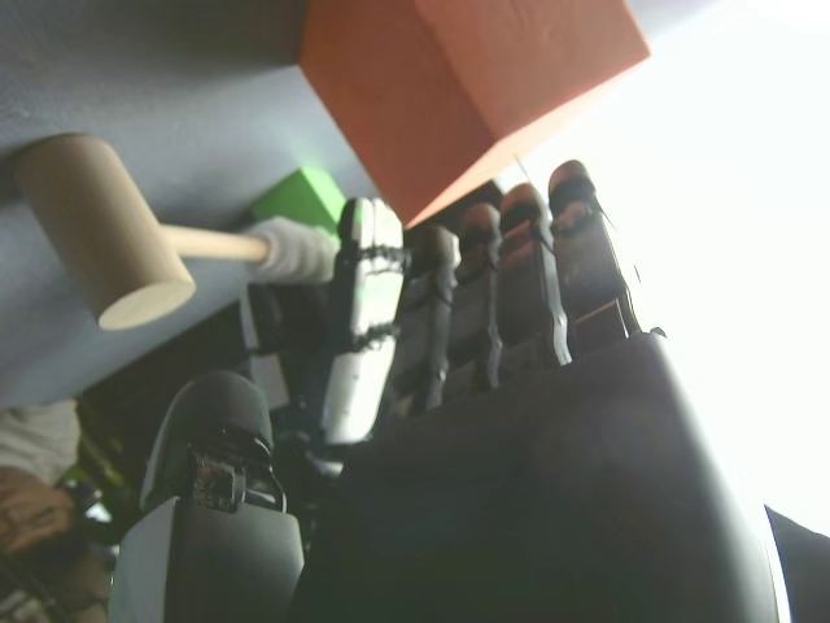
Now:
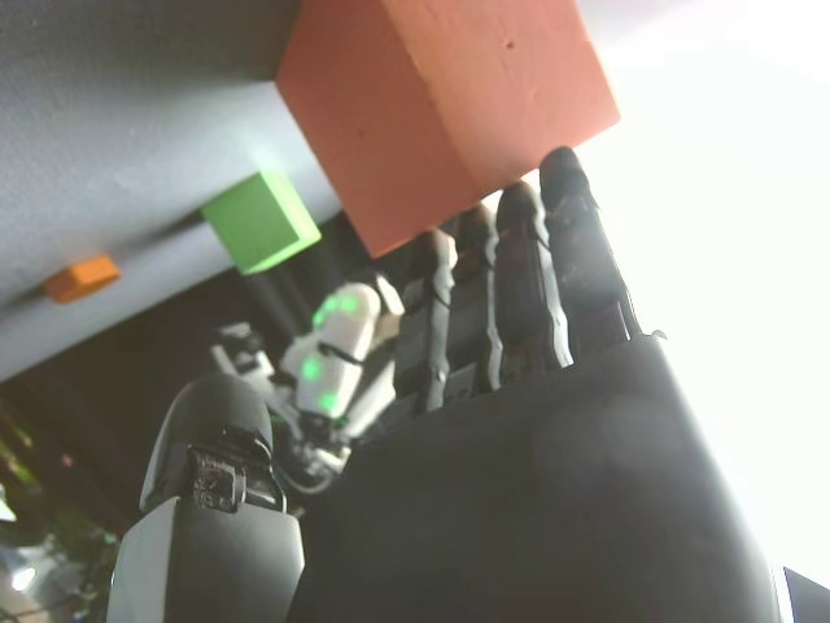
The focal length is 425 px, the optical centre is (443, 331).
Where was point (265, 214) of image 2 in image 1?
[308, 208]
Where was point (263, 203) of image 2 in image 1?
[306, 197]
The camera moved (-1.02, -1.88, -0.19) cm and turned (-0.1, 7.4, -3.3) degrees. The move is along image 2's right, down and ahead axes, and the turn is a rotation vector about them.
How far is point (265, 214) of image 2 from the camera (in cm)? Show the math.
Match in image 1: (308, 208)
Lens distortion: small
With the camera's turn undone = (308, 208) rotated by (0.1, -7.4, 3.3) degrees = (252, 191)
Disparity in y = 191 - 214 = -23 px
Pixels from centre = 191 - 331 = -140 px
Depth = (focal length * move down - pixels from centre * move ahead) / disparity = (425 * (-1.88) - (-140) * (-0.19)) / (-23) = (-799 - 26.6) / (-23) = -825.6 / (-23) = 35.9 cm
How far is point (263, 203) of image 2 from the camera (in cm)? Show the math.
Match in image 1: (306, 197)
Lens distortion: small
With the camera's turn undone = (306, 197) rotated by (0.1, -7.4, 3.3) degrees = (251, 180)
Disparity in y = 180 - 203 = -23 px
Pixels from centre = 180 - 331 = -151 px
Depth = (focal length * move down - pixels from centre * move ahead) / disparity = (425 * (-1.88) - (-151) * (-0.19)) / (-23) = (-799 - 28.69) / (-23) = -827.69 / (-23) = 36.0 cm
